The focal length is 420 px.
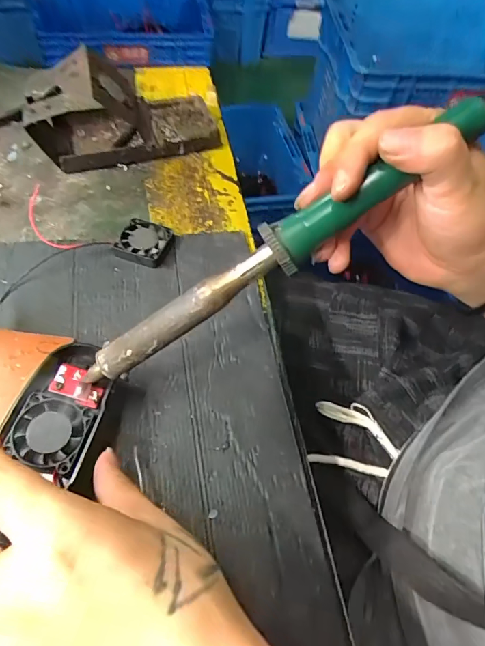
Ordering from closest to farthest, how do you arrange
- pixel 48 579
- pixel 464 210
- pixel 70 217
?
1. pixel 48 579
2. pixel 464 210
3. pixel 70 217

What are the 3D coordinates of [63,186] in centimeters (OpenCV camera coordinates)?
(-17.1, -13.0, 39.6)

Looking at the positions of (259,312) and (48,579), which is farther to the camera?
(259,312)

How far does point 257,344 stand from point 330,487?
0.15 m

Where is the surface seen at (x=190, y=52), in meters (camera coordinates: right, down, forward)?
(-0.175, -0.905, 1.389)

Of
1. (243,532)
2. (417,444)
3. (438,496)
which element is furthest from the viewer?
(417,444)

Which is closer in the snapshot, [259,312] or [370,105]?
[259,312]

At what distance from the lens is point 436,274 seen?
26.1 centimetres

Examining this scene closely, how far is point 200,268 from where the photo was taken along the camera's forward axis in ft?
1.17

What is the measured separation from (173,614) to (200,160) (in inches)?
15.43

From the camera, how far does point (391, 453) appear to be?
35.2 cm

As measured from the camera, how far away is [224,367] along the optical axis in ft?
1.01

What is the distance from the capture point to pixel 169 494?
0.26 meters

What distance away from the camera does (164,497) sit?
26.0 cm

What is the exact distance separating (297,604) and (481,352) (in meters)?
0.27

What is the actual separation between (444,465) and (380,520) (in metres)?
0.07

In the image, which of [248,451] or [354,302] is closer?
[248,451]

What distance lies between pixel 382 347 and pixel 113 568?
306mm

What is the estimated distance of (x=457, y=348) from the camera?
38.3 centimetres

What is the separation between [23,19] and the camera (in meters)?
1.25

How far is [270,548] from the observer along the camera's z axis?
0.818ft

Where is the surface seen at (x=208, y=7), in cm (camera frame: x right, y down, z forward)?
(-13.3, -121.9, 160.8)

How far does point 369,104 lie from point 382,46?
259mm
